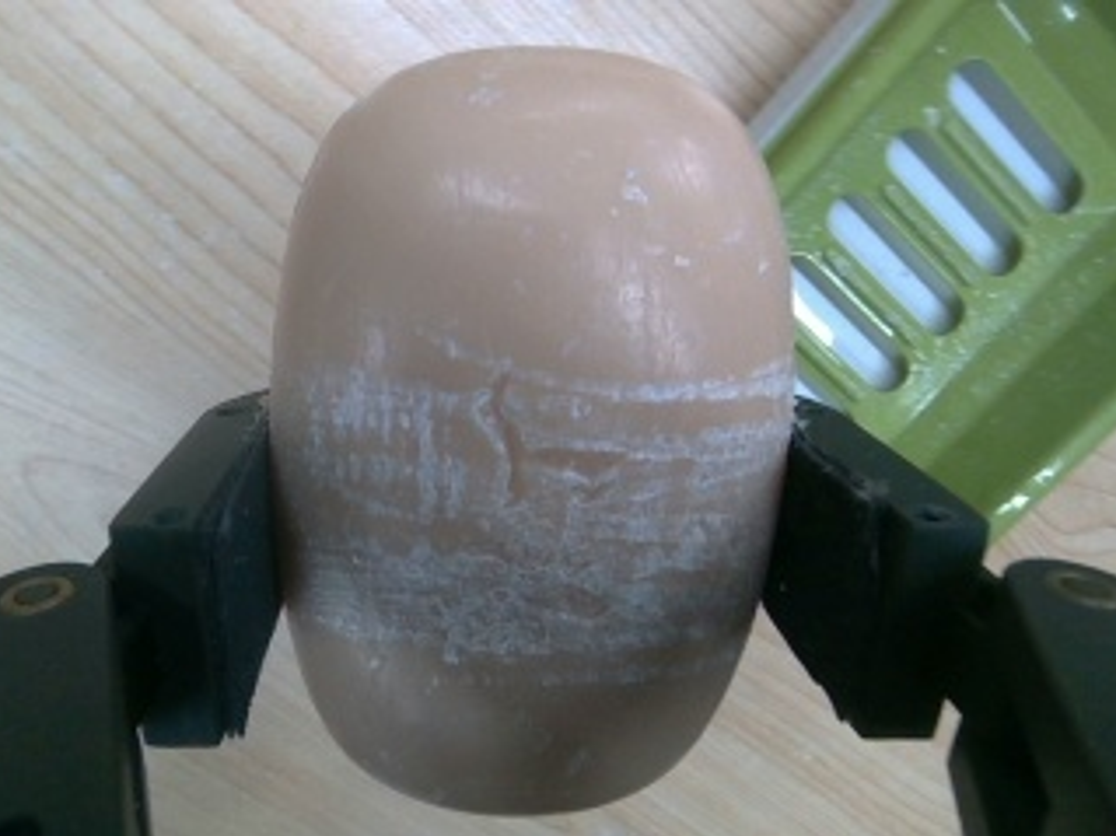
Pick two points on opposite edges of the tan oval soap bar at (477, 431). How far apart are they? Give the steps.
True size ~ 5.4 cm
Opposite edges: (274, 431), (788, 431)
Apparent size = 788 - 274 = 514 px
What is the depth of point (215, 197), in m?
0.16
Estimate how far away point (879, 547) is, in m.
0.07
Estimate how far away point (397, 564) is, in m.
0.07
